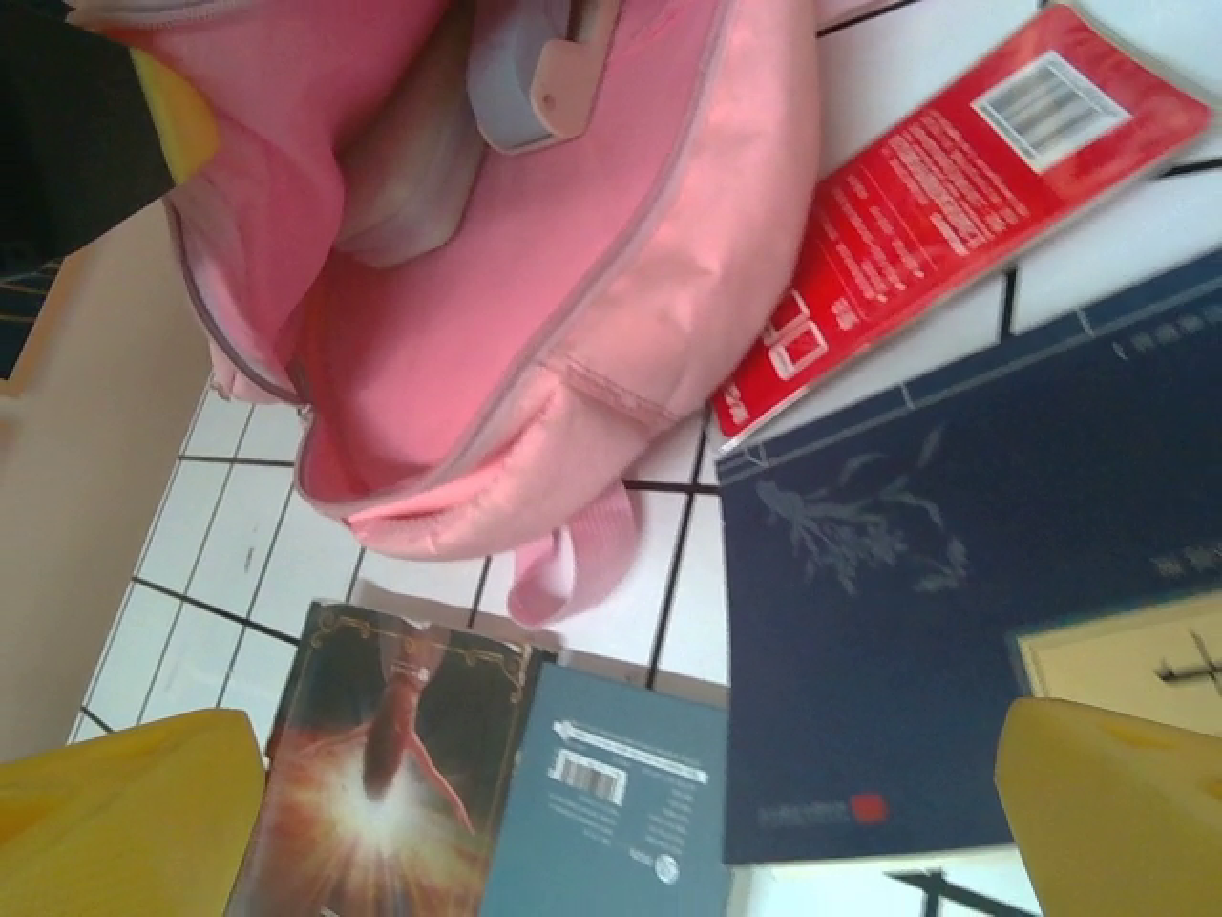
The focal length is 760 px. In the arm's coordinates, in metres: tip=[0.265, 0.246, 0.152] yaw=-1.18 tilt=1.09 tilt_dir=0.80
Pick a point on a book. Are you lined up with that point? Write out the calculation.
Book: at (1028, 488)
Spot straight below the gripper: (919, 793)
Gap right in the image ≈ 0.037 m
Gap up in the image ≈ 0.070 m
Image right, in the arm's axes = (cos(yaw), sin(yaw)) = (cos(-1.18), sin(-1.18)) = (0.381, -0.925)
Image up, in the arm's axes = (-sin(yaw), cos(yaw)) = (0.925, 0.381)
Move = gap right × image right + gap up × image up = 0.037 × (0.381, -0.925) + 0.070 × (0.925, 0.381) = (0.079, -0.008) m
Target = tip + move = (0.265, 0.246) + (0.079, -0.008) = (0.344, 0.238) m
Distance to move = √(0.079² + (-0.008)²) = 0.079 m
Lined up (within 0.02 m)? 0.079 ≥ 0.02, so no
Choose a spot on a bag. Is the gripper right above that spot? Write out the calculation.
Bag: at (604, 272)
Spot straight below the gripper: (919, 793)
Gap right in the image ≈ -0.060 m
Gap up in the image ≈ 0.163 m
Image right, in the arm's axes = (cos(yaw), sin(yaw)) = (cos(-1.18), sin(-1.18)) = (0.381, -0.925)
Image up, in the arm's axes = (-sin(yaw), cos(yaw)) = (0.925, 0.381)
Move = gap right × image right + gap up × image up = -0.060 × (0.381, -0.925) + 0.163 × (0.925, 0.381) = (0.128, 0.118) m
Target = tip + move = (0.265, 0.246) + (0.128, 0.118) = (0.393, 0.364) m
Distance to move = √(0.128² + 0.118²) = 0.174 m
Lined up (within 0.02 m)? 0.174 ≥ 0.02, so no
